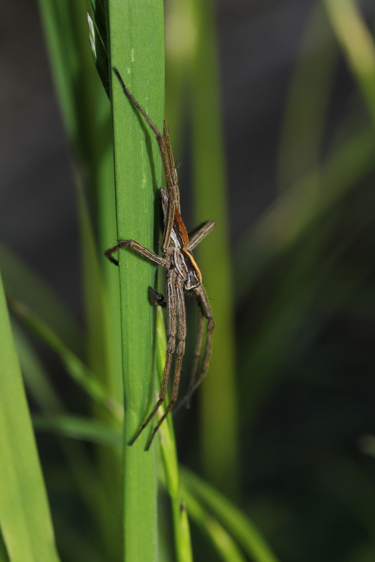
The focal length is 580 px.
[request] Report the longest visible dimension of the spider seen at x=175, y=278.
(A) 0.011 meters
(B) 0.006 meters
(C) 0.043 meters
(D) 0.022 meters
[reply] C
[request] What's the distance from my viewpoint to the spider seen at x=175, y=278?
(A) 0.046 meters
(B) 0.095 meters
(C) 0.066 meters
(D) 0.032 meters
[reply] C
